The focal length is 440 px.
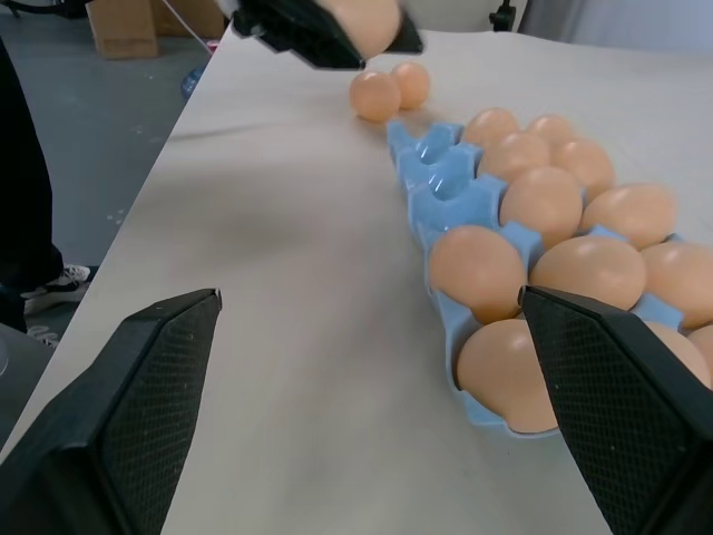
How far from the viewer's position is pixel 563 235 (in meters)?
0.234

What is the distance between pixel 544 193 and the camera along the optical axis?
237mm

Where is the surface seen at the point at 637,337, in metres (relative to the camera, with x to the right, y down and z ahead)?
(0.047, 0.012, 0.071)

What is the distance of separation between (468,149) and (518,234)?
0.300ft

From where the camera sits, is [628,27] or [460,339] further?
[628,27]

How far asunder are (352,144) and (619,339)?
31.7 centimetres

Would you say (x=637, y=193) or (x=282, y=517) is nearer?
(x=282, y=517)

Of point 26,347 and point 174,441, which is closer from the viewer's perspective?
point 174,441

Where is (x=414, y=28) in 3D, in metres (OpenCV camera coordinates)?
(0.040, -0.146, 0.271)

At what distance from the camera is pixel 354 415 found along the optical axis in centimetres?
17.4

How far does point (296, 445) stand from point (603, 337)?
12.2cm

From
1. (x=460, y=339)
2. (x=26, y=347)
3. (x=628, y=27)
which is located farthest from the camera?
(x=628, y=27)

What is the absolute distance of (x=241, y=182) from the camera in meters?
0.306

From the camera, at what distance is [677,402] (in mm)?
59

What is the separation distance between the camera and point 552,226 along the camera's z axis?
0.759 feet

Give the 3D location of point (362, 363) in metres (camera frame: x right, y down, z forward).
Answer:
(0.005, 0.043, 0.194)

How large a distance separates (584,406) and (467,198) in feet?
0.622

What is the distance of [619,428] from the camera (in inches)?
2.68

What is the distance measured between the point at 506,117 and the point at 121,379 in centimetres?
31.3

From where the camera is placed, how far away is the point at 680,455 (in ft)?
0.187

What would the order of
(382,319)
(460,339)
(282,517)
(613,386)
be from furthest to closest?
(382,319)
(460,339)
(282,517)
(613,386)

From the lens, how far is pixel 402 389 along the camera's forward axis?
18.6 centimetres

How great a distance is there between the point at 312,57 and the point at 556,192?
6.33 inches
